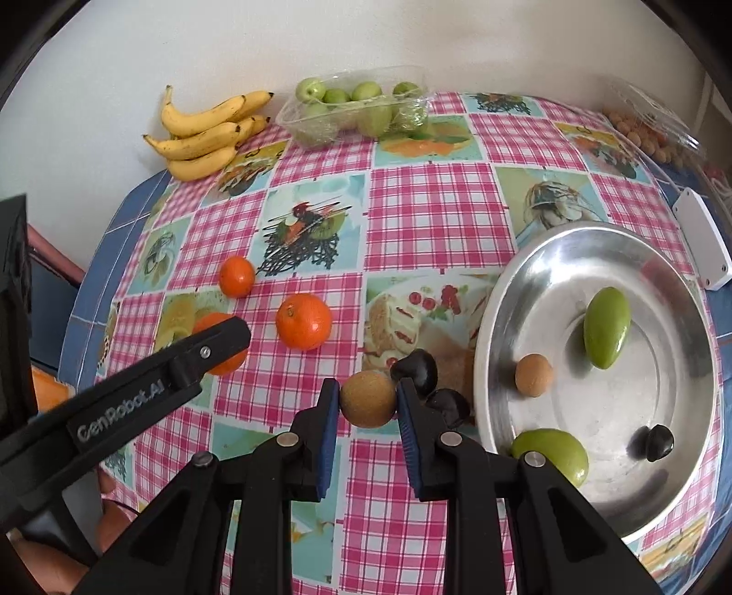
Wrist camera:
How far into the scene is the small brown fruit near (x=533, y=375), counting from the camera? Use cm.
14.5 cm
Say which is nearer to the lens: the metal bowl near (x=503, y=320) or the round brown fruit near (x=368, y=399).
the round brown fruit
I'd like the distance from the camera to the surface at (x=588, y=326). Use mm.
143 mm
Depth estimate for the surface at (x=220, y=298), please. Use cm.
25.1 cm
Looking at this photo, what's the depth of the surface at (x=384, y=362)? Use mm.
191 mm
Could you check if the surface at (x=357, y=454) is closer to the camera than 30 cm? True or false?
true
